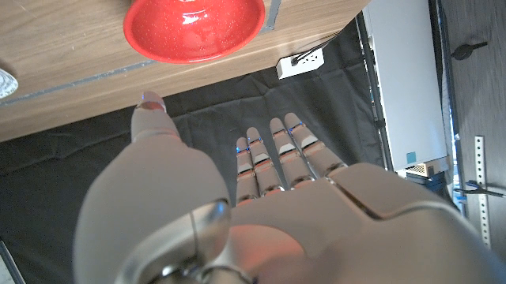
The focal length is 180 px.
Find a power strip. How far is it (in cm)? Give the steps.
Location: (303, 62)
Endpoints: (277, 70), (322, 57)
Span in the image = sqrt((322 - 277)**2 + (70 - 57)**2) = 47 px
Actual span ~ 14.0 cm
Distance from the camera = focal length * actual span / span in the image = 180 * 14.0 / 47 = 53.6 cm
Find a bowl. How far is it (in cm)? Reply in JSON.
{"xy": [194, 28], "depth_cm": 25.0}
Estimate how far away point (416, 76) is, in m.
1.19
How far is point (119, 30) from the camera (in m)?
0.25
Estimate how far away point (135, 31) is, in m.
0.18
